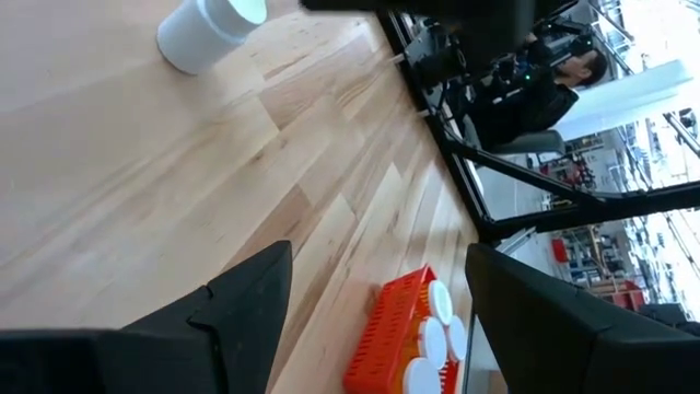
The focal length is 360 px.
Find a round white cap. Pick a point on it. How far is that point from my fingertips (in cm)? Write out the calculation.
Where the fingertips would meet: at (385, 261), depth ≈ 11.0 cm
Round white cap: at (439, 293), depth ≈ 35.6 cm
Forward = object depth − fingertip depth = 35.6 − 11.0 = 24.6 cm
Right of the fingertips ≈ 7.7 cm
Down from the fingertips ≈ 7.6 cm
Straight-line distance = √(forward² + right² + down²) = √(24.6² + 7.7² + 7.6²) = 26.9 cm
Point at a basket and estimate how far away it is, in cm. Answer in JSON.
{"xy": [401, 310], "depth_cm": 34.1}
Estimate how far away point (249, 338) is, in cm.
7.4
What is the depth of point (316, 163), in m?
0.357
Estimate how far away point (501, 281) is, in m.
0.086
